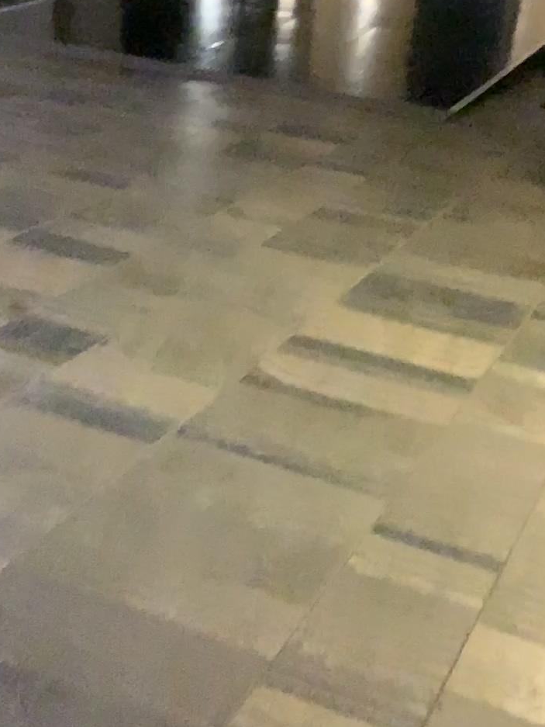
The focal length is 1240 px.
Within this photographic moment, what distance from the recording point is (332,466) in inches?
123

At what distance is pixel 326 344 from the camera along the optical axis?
12.7 ft

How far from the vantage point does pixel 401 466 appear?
3173mm

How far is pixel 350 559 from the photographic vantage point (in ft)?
8.97

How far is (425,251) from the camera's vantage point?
188 inches

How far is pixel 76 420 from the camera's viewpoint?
127 inches

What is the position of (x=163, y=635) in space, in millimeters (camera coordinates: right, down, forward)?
(-211, 525, 2406)

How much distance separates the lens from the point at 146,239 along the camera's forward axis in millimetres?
4640

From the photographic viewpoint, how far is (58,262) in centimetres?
431

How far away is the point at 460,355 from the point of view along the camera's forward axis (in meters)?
3.88
